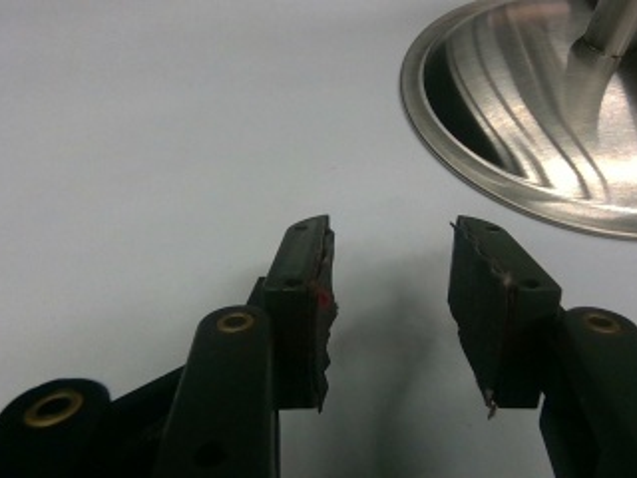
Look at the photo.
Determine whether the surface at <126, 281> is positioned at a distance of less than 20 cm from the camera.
yes
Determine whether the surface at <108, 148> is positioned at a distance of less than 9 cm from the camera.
no
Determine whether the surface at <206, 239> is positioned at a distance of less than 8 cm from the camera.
no
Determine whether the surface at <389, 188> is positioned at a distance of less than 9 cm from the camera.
no
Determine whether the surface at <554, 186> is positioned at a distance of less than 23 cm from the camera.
yes
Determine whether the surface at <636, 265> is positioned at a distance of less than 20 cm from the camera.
yes
